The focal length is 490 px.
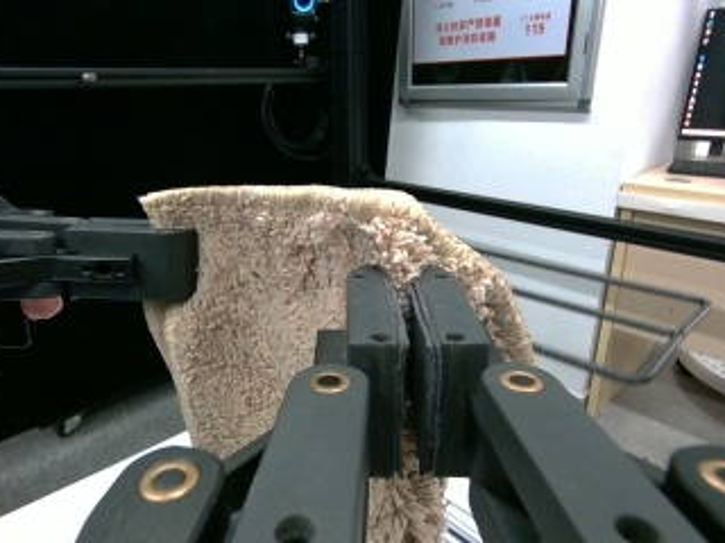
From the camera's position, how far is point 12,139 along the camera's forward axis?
1044mm

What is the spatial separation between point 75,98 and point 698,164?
1.593 meters

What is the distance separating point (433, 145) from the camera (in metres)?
1.648

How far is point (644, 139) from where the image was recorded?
1330mm

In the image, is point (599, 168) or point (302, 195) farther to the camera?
point (599, 168)

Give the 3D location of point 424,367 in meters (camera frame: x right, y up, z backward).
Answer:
(0.010, -0.016, -0.084)

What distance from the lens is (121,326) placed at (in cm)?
149.0

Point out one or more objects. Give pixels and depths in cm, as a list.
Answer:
- towel (273, 306): 15.6 cm

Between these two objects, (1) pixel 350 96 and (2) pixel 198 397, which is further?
(1) pixel 350 96

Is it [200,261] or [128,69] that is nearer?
[200,261]

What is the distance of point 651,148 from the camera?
54.45 inches

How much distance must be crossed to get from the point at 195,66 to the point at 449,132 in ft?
2.578

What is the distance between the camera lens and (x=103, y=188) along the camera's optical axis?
47.58 inches

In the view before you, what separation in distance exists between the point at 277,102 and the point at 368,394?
1526mm

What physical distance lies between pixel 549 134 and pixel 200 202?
138.1 centimetres

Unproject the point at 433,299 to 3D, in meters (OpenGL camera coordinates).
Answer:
(0.013, -0.005, -0.094)

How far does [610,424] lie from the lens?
1.518 metres

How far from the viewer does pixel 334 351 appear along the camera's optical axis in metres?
0.091
